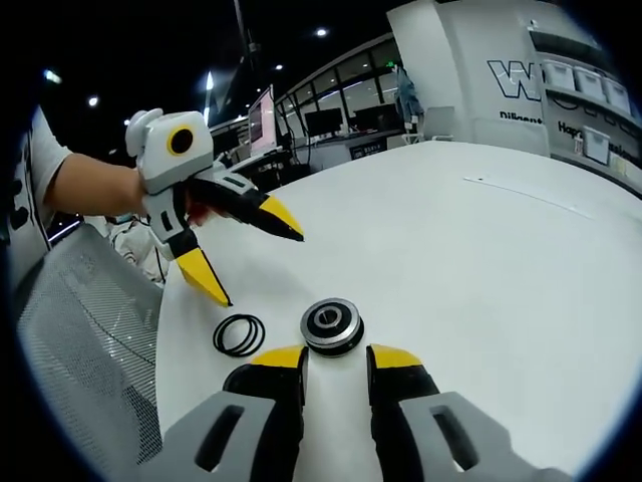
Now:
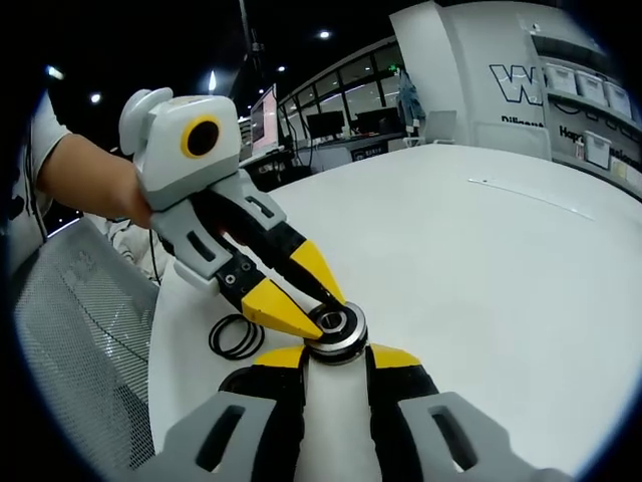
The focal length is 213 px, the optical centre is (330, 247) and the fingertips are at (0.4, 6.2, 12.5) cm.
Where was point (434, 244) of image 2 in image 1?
[428, 243]
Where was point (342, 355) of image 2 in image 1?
[337, 348]
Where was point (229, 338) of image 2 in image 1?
[232, 337]
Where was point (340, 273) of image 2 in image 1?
[338, 271]
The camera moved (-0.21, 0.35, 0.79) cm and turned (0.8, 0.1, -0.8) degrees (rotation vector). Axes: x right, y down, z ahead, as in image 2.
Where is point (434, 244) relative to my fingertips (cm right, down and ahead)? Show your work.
In image 1: (428, 243)
Lens distortion: small
With the camera's turn undone = (428, 243) rotated by (-0.8, -0.1, 0.8) degrees = (428, 247)
Shift in x = 428 - 434 = -6 px, too small to triangulate
Depth: about 20.7 cm
Right of the camera: about 11.1 cm
Down from the camera: about -0.3 cm
Offset = (right, down, depth) - fingertips = (11.1, -0.3, 20.7) - (0.4, 6.2, 12.5) = (10.7, -6.5, 8.2) cm
Between the fingers? no
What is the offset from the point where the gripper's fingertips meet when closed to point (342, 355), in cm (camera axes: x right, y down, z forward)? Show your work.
In image 1: (337, 348)
Lens distortion: small
With the camera's turn undone = (337, 348) rotated by (-0.8, -0.1, 0.8) degrees = (335, 352)
Shift in x = 335 - 342 = -7 px, too small to triangulate
Depth: about 11.7 cm
Right of the camera: about 0.7 cm
Down from the camera: about 6.6 cm
Offset = (right, down, depth) - fingertips = (0.7, 6.6, 11.7) - (0.4, 6.2, 12.5) = (0.3, 0.4, -0.8) cm
Between the fingers? yes
